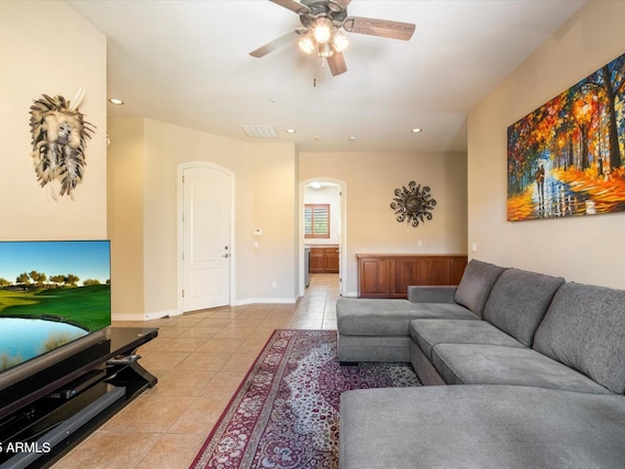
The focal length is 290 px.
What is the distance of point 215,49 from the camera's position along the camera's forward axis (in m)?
2.50

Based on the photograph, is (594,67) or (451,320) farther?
(451,320)

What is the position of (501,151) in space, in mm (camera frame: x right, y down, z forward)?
(1957, -862, 2946)

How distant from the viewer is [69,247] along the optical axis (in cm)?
177

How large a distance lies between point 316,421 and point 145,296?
3231 millimetres

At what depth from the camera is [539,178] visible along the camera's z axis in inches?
91.2

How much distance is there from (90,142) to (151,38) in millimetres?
962

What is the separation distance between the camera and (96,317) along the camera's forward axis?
1.95 metres

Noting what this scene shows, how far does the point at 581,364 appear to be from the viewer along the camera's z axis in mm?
1467

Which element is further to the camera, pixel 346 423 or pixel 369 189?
pixel 369 189

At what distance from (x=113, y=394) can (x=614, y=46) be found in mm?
3858

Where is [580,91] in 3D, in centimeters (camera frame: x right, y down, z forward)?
(181, -96, 190)

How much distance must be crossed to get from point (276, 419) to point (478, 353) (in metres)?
1.33

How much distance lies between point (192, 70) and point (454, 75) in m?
2.54

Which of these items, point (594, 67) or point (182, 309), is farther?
point (182, 309)

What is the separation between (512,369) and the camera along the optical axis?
5.00ft

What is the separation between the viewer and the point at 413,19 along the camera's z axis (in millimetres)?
2082

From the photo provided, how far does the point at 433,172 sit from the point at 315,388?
4.83m

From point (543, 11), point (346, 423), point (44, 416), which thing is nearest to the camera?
point (346, 423)

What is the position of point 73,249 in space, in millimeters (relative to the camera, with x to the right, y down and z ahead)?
(-1415, 92, 1786)

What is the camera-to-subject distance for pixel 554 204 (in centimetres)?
216

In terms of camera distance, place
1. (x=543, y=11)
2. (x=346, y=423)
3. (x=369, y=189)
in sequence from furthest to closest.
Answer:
(x=369, y=189), (x=543, y=11), (x=346, y=423)

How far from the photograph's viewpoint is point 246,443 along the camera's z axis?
168 centimetres
